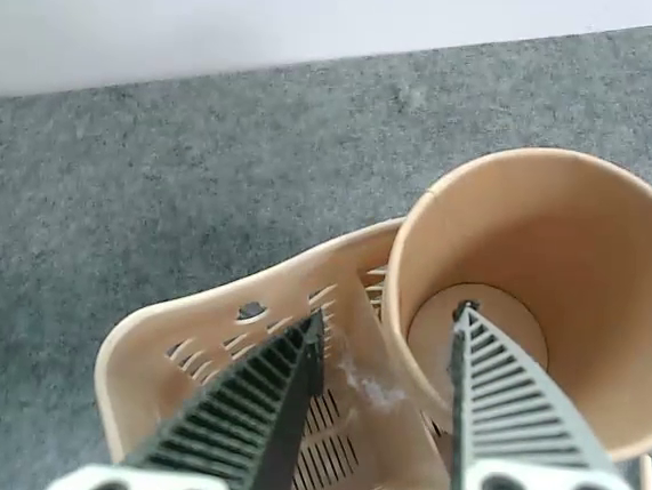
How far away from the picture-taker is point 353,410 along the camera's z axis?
0.264 m

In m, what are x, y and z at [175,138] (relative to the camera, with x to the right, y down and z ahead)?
(-0.100, -0.071, 0.348)

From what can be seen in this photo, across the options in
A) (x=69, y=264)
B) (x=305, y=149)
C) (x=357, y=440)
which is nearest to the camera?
(x=357, y=440)

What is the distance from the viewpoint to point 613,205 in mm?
133

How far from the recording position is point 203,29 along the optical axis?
13.36 inches

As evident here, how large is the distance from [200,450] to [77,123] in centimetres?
32.3

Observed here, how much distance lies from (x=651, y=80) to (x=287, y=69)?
0.264 metres

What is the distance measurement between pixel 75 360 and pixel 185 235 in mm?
92

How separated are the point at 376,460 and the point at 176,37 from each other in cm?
28.5

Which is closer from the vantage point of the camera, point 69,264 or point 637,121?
point 69,264

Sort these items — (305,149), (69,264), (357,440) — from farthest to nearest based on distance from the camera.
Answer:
1. (305,149)
2. (69,264)
3. (357,440)

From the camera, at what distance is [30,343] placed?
0.291 meters

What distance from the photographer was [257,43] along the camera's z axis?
35.6 centimetres

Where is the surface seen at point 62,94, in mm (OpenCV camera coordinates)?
(-182, -104, 363)

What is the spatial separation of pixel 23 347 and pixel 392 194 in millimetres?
232

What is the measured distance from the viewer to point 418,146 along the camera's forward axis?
346 mm

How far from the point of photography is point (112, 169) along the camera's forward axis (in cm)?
33.7

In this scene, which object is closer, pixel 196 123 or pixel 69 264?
pixel 69 264

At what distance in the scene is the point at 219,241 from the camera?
0.317 meters

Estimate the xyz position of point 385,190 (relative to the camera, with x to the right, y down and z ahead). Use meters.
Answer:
(0.038, -0.035, 0.333)

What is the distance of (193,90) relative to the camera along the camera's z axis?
0.365 m

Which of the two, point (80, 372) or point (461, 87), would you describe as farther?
point (461, 87)

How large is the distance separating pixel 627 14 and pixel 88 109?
39.4cm
